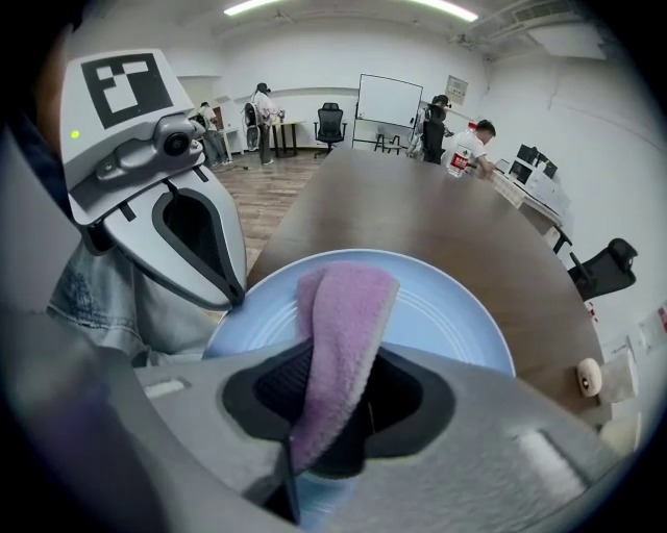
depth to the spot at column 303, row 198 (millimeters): 302
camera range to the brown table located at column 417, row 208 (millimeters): 300
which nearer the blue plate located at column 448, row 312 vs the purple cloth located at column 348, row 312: purple cloth
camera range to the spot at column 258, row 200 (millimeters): 1856
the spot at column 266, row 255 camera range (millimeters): 201
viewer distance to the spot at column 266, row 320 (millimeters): 131
